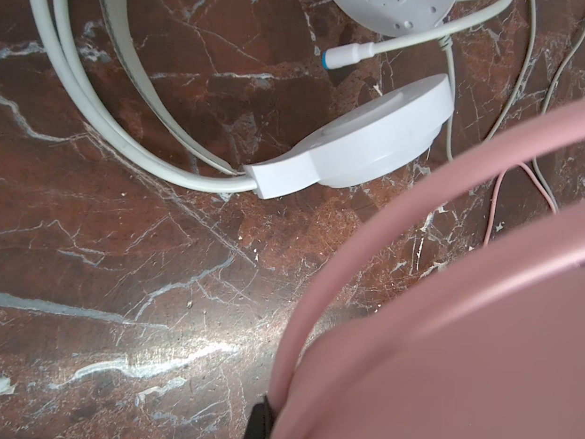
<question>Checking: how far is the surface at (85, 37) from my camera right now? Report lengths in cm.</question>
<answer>About 17.6 cm.</answer>
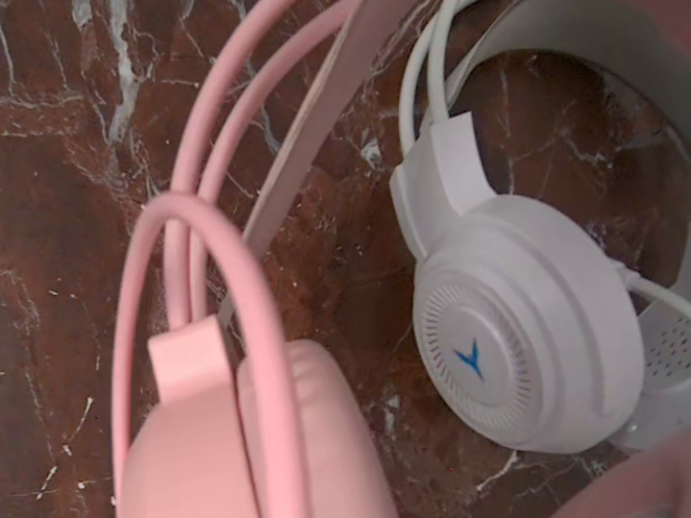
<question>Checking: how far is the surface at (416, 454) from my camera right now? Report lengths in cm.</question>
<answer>About 30.0 cm.</answer>
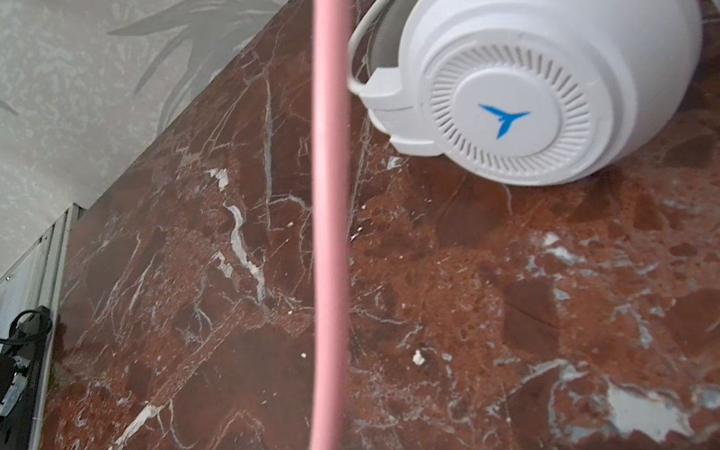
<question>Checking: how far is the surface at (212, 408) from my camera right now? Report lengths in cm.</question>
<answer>About 23.3 cm.</answer>
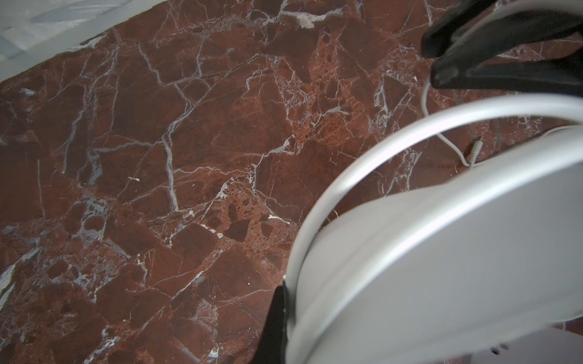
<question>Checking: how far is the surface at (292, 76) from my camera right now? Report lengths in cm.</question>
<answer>About 26.3 cm.</answer>
